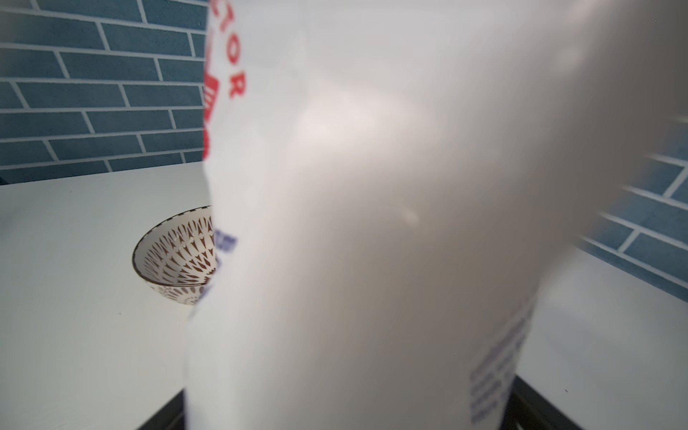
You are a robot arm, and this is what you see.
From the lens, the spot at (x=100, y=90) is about 423 millimeters away.
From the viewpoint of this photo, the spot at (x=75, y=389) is 163 millimeters away.
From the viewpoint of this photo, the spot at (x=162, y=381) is 171 millimeters away.
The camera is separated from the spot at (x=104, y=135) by 451 millimeters.
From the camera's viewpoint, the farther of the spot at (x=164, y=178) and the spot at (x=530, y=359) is the spot at (x=164, y=178).
